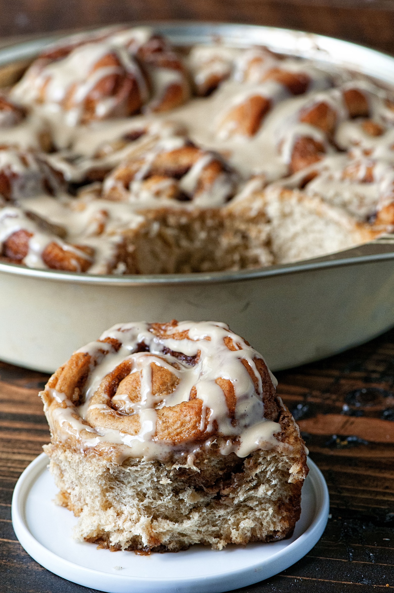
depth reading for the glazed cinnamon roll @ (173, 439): 33 cm
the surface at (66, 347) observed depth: 45 cm
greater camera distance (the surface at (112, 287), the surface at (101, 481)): the surface at (112, 287)
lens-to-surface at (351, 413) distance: 43 cm
